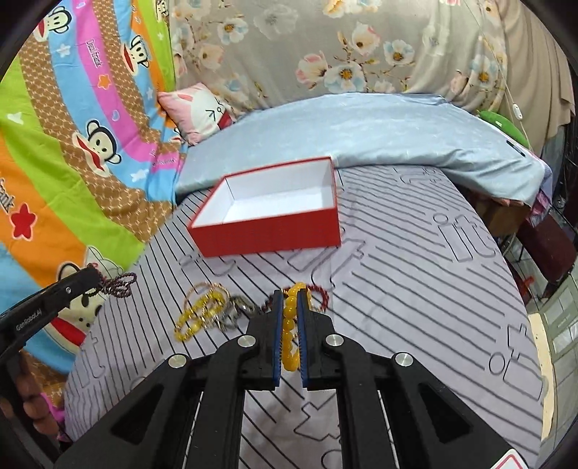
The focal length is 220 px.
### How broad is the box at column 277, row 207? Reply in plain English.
Probably around 25.4 cm.

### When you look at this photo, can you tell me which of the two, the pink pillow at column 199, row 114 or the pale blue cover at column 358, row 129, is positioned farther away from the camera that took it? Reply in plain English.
The pink pillow sits farther back.

